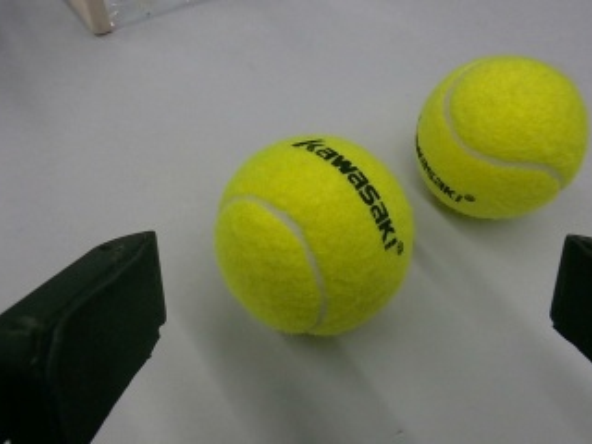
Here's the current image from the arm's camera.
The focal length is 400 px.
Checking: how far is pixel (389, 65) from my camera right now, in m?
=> 0.24 meters.
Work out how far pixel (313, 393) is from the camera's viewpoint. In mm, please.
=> It's roughly 144 millimeters from the lens.
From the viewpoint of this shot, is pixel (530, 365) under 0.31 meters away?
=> Yes
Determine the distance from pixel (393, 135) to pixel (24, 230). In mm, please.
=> My estimate is 176 millimeters.
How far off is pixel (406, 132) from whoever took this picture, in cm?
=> Somewhere near 21 centimeters.
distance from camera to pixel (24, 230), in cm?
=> Approximately 18 centimeters.
